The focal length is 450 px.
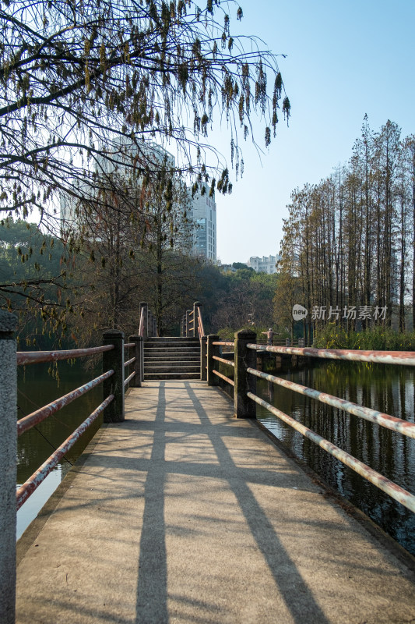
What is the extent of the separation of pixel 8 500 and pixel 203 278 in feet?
73.7

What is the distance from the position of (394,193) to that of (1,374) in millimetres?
29880

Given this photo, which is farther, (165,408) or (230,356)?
(230,356)

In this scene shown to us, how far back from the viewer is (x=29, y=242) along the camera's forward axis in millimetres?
4633

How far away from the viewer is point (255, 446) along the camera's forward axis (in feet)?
12.9

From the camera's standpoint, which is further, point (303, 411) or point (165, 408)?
point (303, 411)

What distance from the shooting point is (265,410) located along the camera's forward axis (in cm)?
1076

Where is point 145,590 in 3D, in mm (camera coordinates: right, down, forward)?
(-241, 1079, 1728)

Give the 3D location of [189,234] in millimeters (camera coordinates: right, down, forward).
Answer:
(-946, -4093, 23547)

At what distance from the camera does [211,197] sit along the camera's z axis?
364cm

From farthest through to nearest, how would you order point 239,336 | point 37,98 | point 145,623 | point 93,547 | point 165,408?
point 165,408, point 239,336, point 37,98, point 93,547, point 145,623

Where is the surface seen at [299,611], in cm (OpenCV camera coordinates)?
(33, 107, 160)

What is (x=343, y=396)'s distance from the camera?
11.8m

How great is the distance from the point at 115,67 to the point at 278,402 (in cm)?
960

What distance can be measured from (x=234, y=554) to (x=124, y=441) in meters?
2.37

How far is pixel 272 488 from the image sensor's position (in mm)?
2855

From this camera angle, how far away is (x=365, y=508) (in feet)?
15.7

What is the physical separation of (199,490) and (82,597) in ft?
4.08

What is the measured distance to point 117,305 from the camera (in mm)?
18703

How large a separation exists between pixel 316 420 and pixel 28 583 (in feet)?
26.9

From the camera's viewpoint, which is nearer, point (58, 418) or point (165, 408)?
point (165, 408)

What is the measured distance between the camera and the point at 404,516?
4652 millimetres

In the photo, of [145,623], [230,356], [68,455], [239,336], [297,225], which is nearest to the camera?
[145,623]
